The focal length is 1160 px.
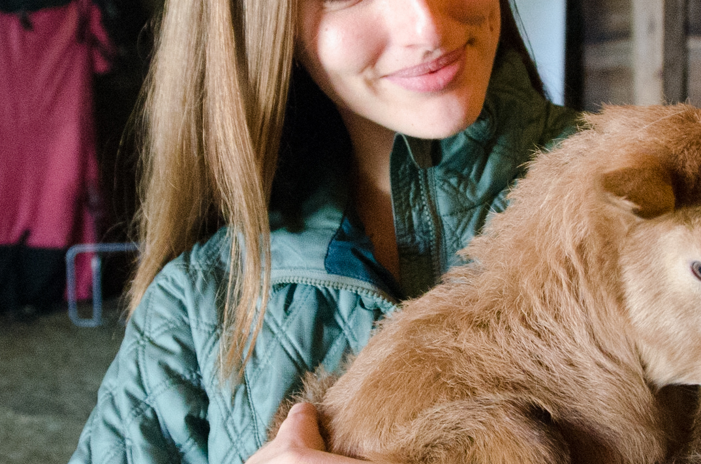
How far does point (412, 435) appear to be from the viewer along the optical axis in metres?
1.34

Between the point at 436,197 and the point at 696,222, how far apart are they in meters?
0.39

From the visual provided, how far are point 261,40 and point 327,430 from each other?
50 cm

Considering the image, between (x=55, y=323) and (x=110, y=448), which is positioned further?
(x=55, y=323)

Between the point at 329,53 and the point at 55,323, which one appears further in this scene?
the point at 55,323

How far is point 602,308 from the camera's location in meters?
1.42

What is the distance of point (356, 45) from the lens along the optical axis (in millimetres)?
1475

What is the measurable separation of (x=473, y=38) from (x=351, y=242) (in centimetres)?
32

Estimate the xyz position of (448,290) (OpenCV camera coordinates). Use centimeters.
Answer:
(13, 8, 149)

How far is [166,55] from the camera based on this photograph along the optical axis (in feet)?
5.34

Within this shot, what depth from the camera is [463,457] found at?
130 cm

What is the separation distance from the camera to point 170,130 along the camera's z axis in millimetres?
1631

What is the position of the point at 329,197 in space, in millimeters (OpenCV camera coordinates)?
(-28, -48, 1617)

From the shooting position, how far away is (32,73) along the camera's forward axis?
769cm

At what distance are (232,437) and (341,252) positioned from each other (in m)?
0.29

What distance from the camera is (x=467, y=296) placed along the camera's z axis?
1.48 meters

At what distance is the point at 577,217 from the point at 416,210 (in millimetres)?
265

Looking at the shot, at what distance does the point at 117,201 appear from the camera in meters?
8.13

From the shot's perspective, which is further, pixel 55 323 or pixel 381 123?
pixel 55 323

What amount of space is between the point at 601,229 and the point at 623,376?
7.1 inches

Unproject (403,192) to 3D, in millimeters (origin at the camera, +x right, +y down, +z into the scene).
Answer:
(73, -54, 1589)
